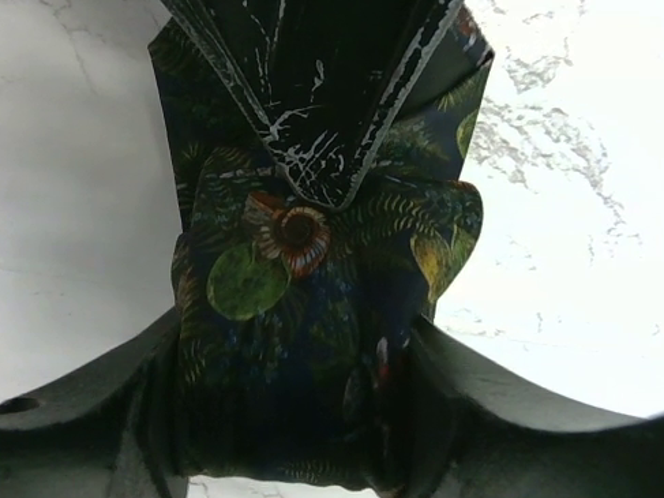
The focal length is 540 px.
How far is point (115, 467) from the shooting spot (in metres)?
0.070

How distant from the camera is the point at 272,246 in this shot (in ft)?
0.360

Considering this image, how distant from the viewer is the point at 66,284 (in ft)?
0.508

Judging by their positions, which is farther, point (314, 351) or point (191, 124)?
point (191, 124)

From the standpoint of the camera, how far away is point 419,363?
0.101 meters

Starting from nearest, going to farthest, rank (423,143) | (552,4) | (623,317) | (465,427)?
(465,427), (423,143), (552,4), (623,317)

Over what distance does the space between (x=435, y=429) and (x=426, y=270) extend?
0.110ft

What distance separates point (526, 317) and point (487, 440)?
11.2 centimetres

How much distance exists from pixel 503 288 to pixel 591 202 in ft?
0.118

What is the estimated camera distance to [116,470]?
7.1 centimetres

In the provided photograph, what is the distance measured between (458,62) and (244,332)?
82 millimetres

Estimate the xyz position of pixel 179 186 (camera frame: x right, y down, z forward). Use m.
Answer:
(-0.040, -0.016, 0.137)

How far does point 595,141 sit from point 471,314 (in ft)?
0.204

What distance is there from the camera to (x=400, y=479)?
108 millimetres

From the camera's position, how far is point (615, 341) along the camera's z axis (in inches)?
6.98

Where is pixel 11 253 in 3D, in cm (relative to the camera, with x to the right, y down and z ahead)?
(-9.4, 0.1, 15.1)

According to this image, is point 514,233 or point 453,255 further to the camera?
point 514,233

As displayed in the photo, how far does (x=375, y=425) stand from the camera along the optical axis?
0.344 ft

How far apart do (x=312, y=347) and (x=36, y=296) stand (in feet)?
0.327

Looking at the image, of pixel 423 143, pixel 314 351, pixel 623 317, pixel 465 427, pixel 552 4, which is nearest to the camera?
pixel 465 427

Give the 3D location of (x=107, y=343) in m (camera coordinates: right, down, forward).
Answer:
(-0.069, 0.029, 0.161)

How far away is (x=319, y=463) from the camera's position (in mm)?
104
